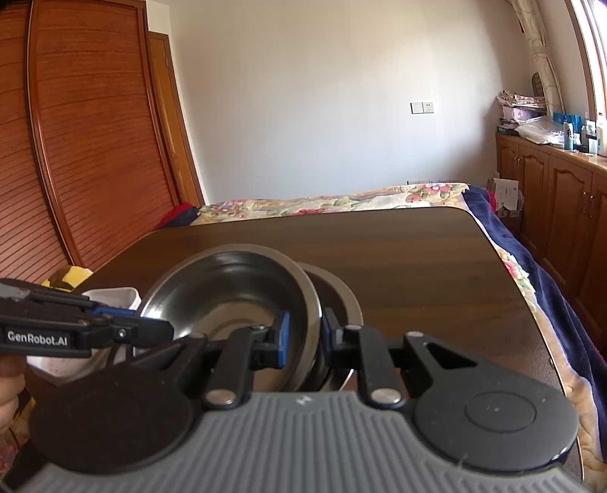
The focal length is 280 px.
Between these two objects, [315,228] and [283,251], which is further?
[315,228]

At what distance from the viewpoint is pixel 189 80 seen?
2011 millimetres

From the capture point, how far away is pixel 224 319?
7.10 inches

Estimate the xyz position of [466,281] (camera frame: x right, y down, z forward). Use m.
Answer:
(0.161, 0.033, 0.249)

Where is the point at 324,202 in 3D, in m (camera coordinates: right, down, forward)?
(0.094, -0.237, 1.421)

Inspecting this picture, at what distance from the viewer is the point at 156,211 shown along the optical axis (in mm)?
1274

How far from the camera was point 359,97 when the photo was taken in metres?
1.834

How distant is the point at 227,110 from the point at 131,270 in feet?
6.806

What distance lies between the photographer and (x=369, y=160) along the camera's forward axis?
6.692 ft

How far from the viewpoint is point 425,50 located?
5.034ft

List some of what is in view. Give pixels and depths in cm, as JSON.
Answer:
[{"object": "white dish", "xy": [114, 295], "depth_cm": 28.7}]

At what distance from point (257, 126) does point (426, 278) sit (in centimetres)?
216.4

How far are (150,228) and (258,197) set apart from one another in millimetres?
1266

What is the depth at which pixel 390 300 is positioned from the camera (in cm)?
25.2

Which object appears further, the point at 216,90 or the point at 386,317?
the point at 216,90

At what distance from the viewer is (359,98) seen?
1836 mm

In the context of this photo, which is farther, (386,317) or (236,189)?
(236,189)

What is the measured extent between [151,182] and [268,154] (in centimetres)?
115.5
